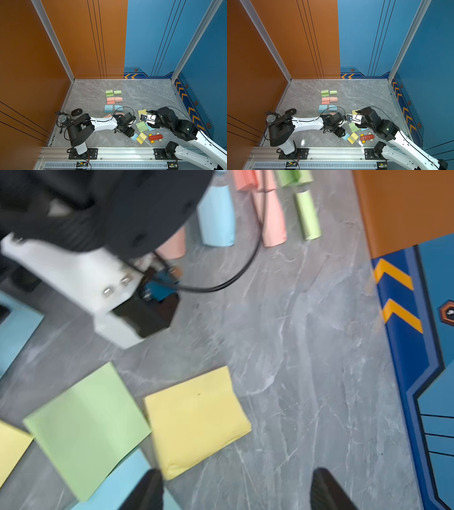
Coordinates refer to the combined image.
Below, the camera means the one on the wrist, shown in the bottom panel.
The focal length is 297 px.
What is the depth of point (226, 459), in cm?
35.0
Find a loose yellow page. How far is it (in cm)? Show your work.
Location: (197, 418)
Edges: (152, 440), (240, 404)
Apparent span = sqrt((240 - 152)**2 + (440 - 404)**2) = 95 px
True span ~ 10.5 cm
Distance from the camera = focal length * true span / apparent span = 297 * 10.5 / 95 = 32.8 cm
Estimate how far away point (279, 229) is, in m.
0.454
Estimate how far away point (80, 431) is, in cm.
25.3
